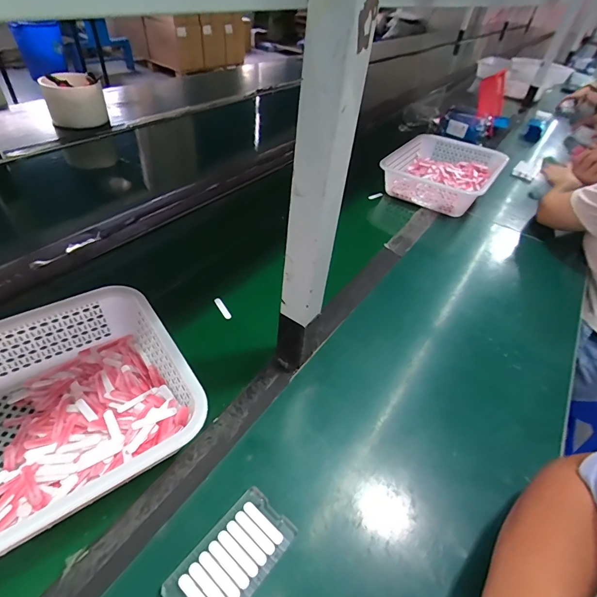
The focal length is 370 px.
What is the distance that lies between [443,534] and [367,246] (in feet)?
2.452

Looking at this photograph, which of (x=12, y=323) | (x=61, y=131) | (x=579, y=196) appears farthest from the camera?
(x=61, y=131)

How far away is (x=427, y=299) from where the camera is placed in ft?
2.413

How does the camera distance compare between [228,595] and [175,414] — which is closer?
[228,595]

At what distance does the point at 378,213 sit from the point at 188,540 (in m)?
0.877

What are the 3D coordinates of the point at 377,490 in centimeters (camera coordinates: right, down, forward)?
(9.2, 22.4, 42.8)

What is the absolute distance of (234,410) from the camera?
48.6 cm

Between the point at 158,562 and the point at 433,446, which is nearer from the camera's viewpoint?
the point at 158,562

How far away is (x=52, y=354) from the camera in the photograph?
498 millimetres

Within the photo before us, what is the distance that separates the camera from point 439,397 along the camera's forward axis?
546mm

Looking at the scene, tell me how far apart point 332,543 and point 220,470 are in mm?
143

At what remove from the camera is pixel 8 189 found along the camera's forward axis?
3.157 feet

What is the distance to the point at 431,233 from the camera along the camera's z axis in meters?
0.868

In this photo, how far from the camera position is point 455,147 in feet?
3.778

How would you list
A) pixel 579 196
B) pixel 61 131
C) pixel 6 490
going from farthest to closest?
pixel 61 131 > pixel 579 196 > pixel 6 490

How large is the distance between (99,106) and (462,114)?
4.468 ft

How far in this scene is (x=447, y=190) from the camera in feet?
2.990

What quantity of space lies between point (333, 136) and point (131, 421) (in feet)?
1.247

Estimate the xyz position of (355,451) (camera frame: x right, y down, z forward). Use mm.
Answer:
(72, 193, 462)

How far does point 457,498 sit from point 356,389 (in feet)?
0.579

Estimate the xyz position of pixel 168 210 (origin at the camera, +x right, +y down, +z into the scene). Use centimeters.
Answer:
(-29.9, -20.1, 83.6)

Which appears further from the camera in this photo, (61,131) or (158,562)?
(61,131)

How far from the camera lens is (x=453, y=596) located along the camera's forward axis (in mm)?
366
